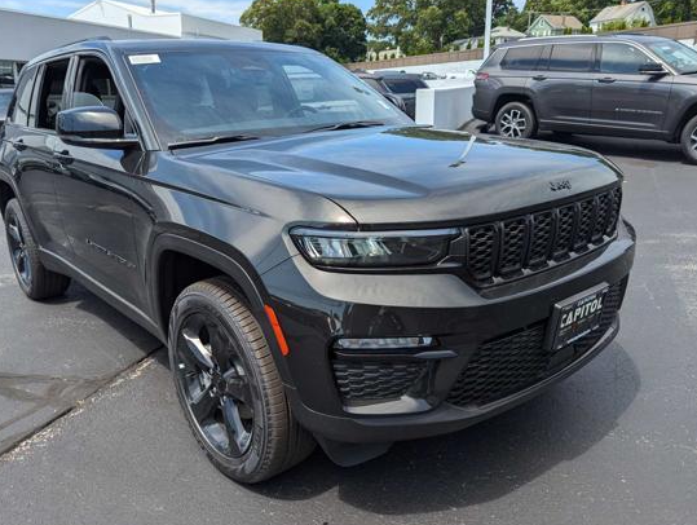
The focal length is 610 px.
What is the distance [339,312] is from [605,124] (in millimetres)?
9523

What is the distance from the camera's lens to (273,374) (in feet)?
7.15

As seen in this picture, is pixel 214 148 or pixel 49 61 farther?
pixel 49 61

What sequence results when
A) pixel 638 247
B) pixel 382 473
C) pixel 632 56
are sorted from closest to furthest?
pixel 382 473
pixel 638 247
pixel 632 56

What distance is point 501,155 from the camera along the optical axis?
2558 mm

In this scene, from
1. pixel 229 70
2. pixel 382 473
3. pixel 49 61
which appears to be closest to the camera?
pixel 382 473

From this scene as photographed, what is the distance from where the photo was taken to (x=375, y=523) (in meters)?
2.33

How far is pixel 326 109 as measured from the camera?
11.2 ft

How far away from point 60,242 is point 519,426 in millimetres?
3026

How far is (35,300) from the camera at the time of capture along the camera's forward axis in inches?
190

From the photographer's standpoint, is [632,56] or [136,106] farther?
[632,56]

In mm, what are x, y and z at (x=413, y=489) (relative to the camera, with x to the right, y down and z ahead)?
(264, 927, 2501)

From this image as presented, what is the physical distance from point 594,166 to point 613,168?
244 mm

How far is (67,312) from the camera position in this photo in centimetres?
458

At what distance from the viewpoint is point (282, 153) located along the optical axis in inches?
101

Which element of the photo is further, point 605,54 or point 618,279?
point 605,54

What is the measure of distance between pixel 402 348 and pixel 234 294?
0.74 metres

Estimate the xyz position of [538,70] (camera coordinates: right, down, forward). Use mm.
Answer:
(3380, -3417, 10822)

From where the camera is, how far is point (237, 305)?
230 cm

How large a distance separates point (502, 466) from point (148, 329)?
181 centimetres

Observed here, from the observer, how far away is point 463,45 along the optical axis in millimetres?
72139

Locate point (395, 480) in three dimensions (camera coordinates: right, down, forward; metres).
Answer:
(0.19, 0.91, 2.56)

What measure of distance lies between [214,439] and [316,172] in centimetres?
124
